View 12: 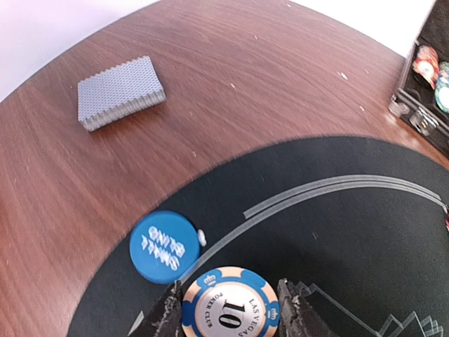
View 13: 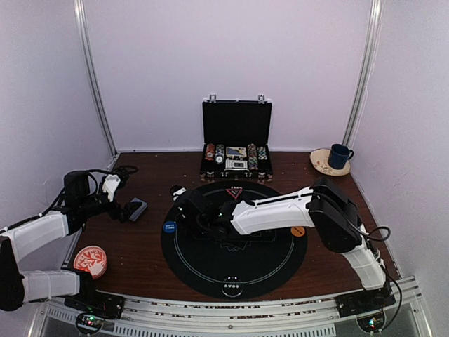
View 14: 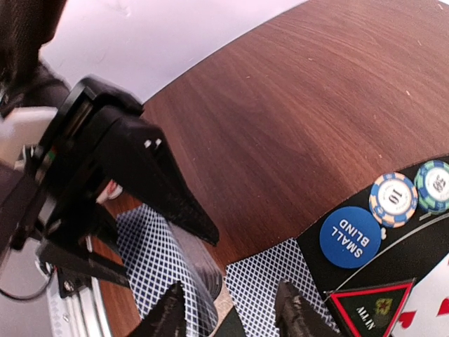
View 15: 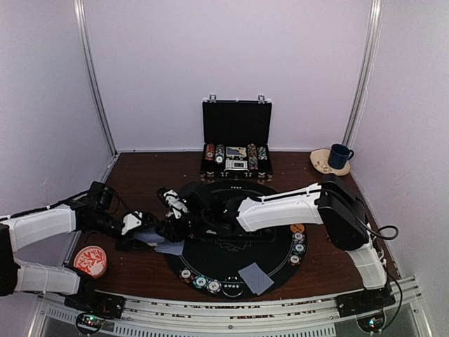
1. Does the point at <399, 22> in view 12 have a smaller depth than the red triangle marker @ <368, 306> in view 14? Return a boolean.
false
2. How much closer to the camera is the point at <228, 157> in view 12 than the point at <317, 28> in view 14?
4.3 in
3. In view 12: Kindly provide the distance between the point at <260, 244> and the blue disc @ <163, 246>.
2.6 in
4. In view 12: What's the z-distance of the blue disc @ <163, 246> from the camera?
5.9 in
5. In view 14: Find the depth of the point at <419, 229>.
5.4 in
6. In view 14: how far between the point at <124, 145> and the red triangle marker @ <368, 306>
6.8 in
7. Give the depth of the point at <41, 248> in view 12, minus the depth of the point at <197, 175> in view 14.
-4.2 in
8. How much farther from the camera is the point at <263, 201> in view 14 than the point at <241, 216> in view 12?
1.6 in
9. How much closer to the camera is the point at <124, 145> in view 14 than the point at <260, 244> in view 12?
2.5 in
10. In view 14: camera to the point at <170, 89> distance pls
14.1 in
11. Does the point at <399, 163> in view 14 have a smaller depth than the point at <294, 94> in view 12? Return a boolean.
true
